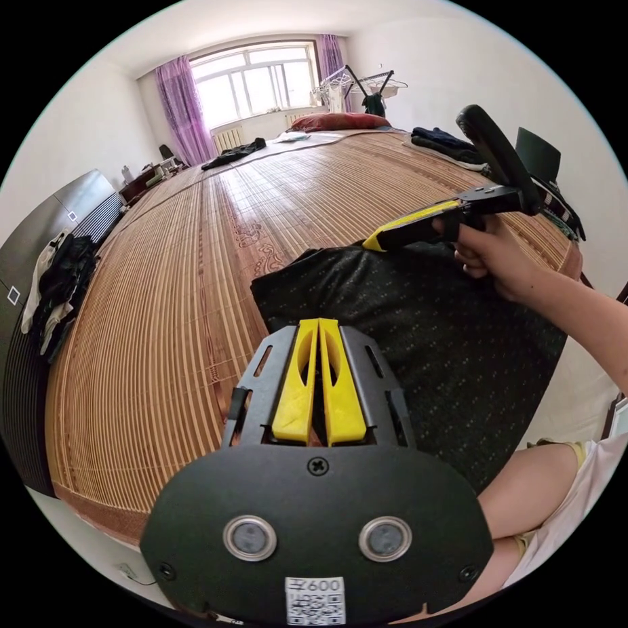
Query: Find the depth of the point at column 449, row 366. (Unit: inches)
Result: 6.5 in or so.
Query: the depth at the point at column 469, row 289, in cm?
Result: The camera is 21.6 cm from the point at column 469, row 289.
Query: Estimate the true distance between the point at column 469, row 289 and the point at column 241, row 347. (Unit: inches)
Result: Estimated: 12.7 in.
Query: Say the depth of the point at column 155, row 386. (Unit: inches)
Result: It's roughly 8.3 in from the lens.
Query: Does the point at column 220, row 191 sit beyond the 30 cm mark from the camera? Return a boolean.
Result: true
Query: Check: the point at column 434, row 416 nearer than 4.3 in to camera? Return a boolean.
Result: false
